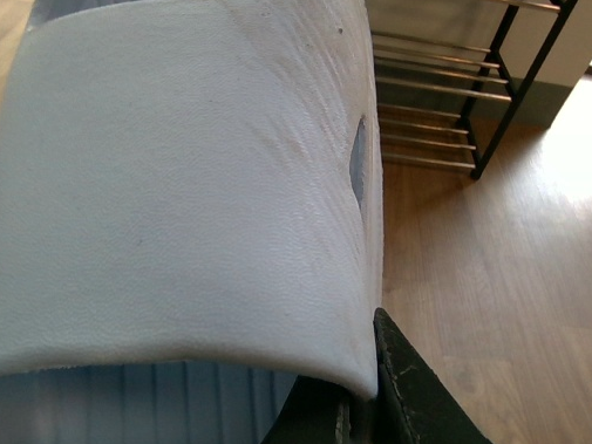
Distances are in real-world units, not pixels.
[INFO] Euclidean distance pixel (67,211) to pixel (92,192): 0.5cm
[INFO] pixel (349,403) camera range: 6.9cm
[INFO] range pixel (349,403) to pixel (446,282): 69.3cm
[INFO] farther object (pixel (591,313) | pixel (92,192)): Pixel (591,313)
[INFO] depth to pixel (67,211): 7.0cm
[INFO] pixel (178,169) vs pixel (446,282) farther: Pixel (446,282)
[INFO] pixel (160,432) depth estimate: 11.8cm
[INFO] Euclidean distance pixel (591,313) to pixel (160,432): 78.5cm
